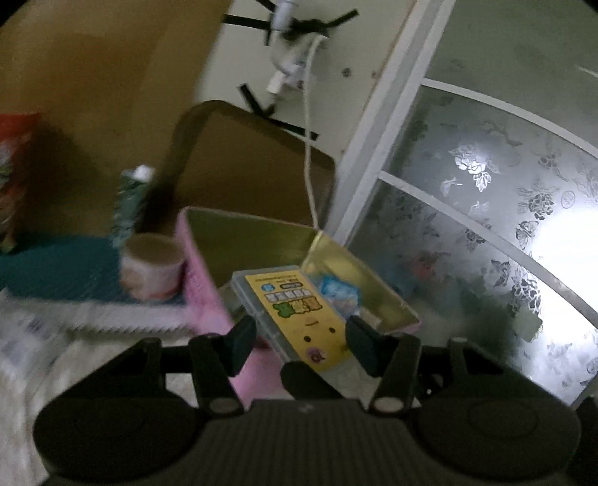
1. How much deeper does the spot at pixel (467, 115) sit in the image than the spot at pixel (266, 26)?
10.1 centimetres.
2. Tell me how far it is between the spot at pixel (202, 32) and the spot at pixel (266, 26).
Estimated: 12.1 centimetres.
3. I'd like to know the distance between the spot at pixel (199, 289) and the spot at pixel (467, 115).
Just about 60.1 centimetres.
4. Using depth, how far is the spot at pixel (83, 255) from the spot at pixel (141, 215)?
About 11.2 centimetres, straight-line.
